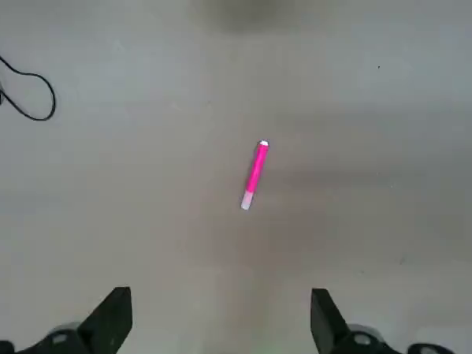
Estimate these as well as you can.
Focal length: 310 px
the pink marker target offset from the gripper tips:
right: 0.031 metres, up: 0.035 metres, forward: 0.415 metres
